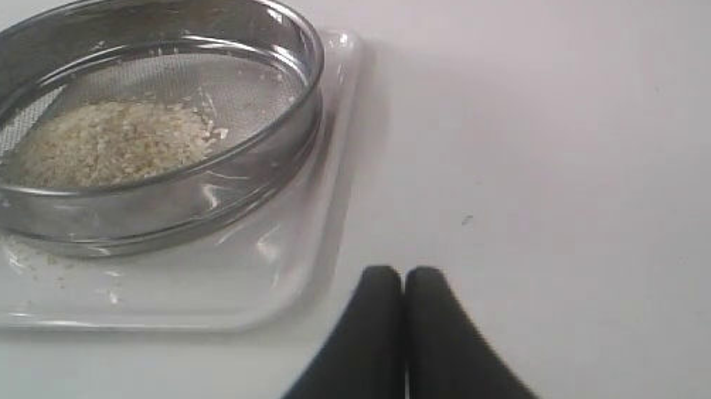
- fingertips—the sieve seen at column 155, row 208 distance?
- 0.236 meters
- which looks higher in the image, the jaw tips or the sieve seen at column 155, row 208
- the sieve seen at column 155, row 208
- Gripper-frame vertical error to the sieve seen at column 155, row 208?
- 0.074 meters down
